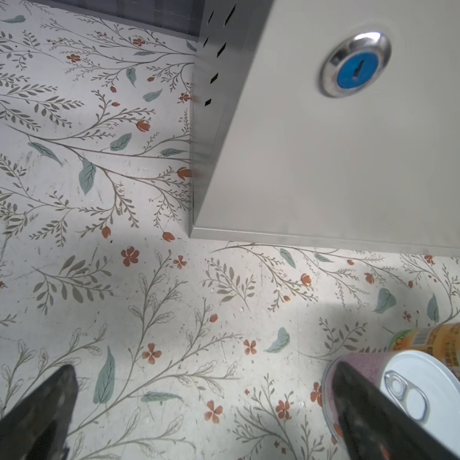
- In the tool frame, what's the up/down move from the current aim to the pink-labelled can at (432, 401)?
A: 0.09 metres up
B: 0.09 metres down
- B
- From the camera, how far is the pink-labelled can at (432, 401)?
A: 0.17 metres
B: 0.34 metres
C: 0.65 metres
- A
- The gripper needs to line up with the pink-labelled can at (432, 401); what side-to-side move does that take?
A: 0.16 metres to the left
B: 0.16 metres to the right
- B
